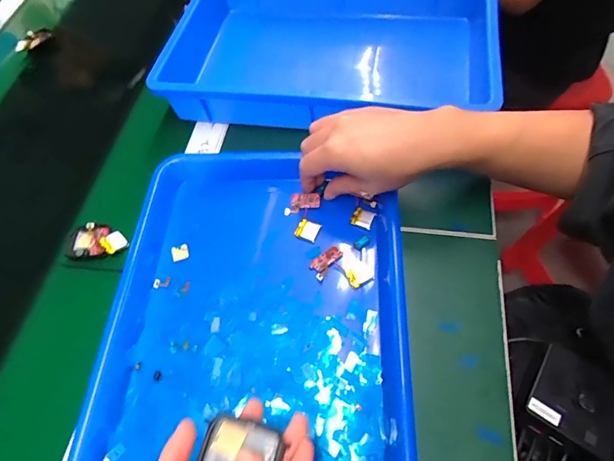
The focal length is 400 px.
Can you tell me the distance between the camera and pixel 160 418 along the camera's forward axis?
1.048 ft

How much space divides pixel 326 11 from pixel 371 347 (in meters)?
0.442

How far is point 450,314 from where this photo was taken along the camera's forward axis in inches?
13.60

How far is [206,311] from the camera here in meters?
0.361

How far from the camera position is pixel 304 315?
1.154 feet

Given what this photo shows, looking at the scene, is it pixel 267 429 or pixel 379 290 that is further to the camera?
pixel 379 290

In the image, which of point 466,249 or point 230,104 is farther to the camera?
point 230,104

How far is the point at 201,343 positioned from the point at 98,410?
0.094m

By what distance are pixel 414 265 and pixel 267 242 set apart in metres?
0.144

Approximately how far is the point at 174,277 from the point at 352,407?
0.654ft

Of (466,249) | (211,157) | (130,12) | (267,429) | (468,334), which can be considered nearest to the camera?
(267,429)

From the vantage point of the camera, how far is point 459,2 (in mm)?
504

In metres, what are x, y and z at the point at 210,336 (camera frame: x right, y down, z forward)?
(-0.084, 0.092, 0.347)

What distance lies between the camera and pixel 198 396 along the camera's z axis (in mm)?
321

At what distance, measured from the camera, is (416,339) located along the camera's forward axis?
336 mm

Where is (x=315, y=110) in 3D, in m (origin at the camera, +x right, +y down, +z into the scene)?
(0.009, -0.125, 0.418)

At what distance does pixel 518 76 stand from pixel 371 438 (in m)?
0.747

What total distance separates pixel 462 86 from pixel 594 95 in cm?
56.9

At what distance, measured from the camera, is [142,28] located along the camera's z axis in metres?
1.140

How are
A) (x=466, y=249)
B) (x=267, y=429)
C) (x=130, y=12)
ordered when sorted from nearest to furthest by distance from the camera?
1. (x=267, y=429)
2. (x=466, y=249)
3. (x=130, y=12)

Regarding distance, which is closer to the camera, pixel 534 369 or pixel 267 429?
pixel 267 429

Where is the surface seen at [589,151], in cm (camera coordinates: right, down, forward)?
(23.0, -6.5, 32.5)

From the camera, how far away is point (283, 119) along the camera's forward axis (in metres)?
0.442
